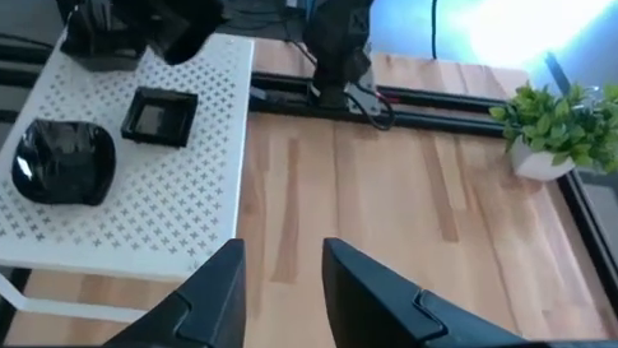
Estimate how far the glossy dark mini shaped plate seen at (65, 152) lies from the small black square mini plate seen at (158, 121) in the physical scene.
roughly 9.2 centimeters
Need depth of the glossy dark mini shaped plate seen at (65, 152) from the camera.
36.0 centimeters or so.
Width of the glossy dark mini shaped plate seen at (65, 152) greater than 7 centimeters? Write 1 for yes and 0 for no.
1
What's the camera depth reading for the small black square mini plate seen at (158, 121)?
The depth is 40.8 centimeters.
Does the small black square mini plate seen at (158, 121) have a width larger than 12 centimeters? Write 1 for yes and 0 for no.
0
